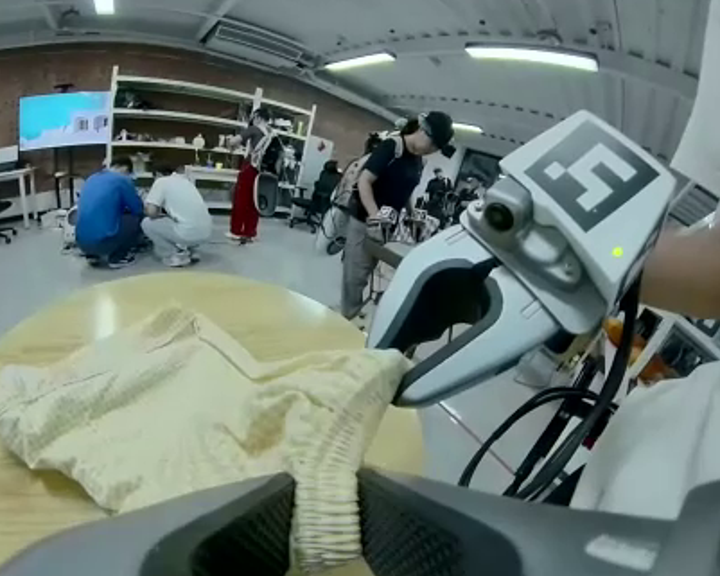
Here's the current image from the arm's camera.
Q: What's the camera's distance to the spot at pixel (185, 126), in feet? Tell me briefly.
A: Approximately 11.2 ft.
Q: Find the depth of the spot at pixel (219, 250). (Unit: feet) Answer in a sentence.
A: The camera is 8.7 ft from the spot at pixel (219, 250).
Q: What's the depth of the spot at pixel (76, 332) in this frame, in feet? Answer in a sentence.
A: It's roughly 0.8 ft from the lens.
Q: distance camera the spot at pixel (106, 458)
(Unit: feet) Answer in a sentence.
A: It's roughly 0.4 ft from the lens.
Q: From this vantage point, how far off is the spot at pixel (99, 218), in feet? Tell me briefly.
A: Roughly 5.0 ft from the viewpoint.
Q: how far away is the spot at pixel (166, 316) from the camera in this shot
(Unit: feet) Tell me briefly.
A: 1.0 ft.
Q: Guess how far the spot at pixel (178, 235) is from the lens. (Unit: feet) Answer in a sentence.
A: It's about 6.2 ft away.
